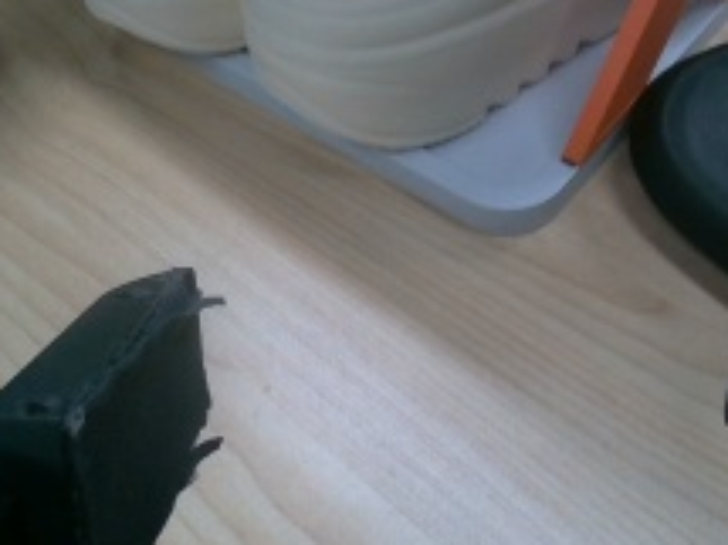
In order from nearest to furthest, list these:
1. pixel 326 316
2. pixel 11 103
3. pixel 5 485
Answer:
pixel 5 485 → pixel 326 316 → pixel 11 103

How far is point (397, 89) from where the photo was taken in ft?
0.71

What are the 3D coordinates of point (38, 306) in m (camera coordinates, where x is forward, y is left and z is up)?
(0.235, 0.100, -0.011)

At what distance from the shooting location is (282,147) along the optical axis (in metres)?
0.26

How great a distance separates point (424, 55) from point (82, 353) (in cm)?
15.8

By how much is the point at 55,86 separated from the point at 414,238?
0.16 metres

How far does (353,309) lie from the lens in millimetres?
221

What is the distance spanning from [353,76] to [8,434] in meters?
0.17

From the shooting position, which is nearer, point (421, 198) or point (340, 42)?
point (340, 42)

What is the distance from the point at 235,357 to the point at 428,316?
5.7 centimetres

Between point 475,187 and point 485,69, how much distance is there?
3.7 centimetres

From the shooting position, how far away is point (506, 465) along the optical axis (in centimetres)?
18.9

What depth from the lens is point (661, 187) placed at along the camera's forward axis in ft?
0.71

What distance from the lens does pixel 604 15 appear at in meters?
0.25

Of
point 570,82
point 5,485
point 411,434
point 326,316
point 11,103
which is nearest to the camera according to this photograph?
point 5,485

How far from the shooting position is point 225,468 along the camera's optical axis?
197mm

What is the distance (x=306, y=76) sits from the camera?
219 millimetres

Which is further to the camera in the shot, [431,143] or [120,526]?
[431,143]

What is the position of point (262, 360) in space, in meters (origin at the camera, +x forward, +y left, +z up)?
(0.215, 0.029, -0.025)

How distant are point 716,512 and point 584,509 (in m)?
0.03

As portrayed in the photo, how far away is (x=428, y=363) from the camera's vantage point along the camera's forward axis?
20.8cm

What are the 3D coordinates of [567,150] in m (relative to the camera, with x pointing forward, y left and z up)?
(0.226, -0.064, 0.038)

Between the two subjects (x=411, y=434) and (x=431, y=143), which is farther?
(x=431, y=143)
